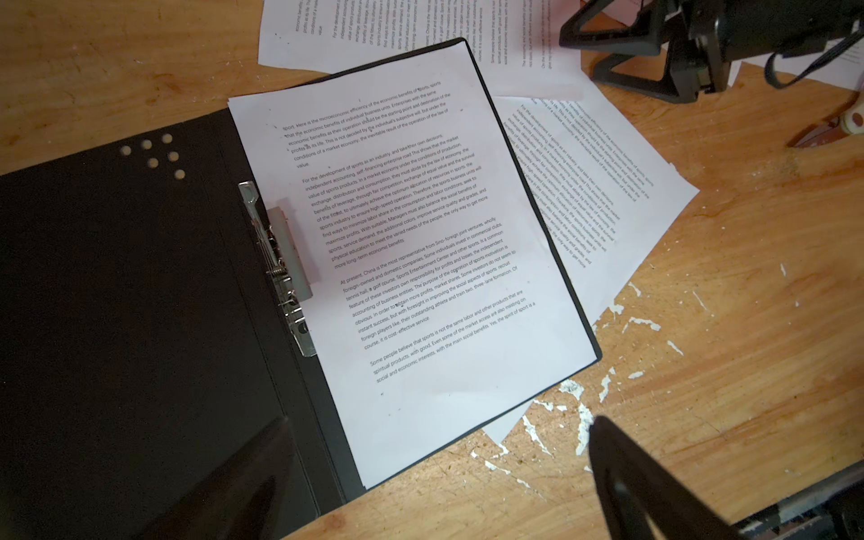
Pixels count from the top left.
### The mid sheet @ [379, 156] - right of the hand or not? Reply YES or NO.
NO

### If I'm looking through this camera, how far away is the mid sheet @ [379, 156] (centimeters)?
Maybe 26.3 centimetres.

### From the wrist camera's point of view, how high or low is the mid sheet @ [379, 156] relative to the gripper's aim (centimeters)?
Should be 4.6 centimetres up.

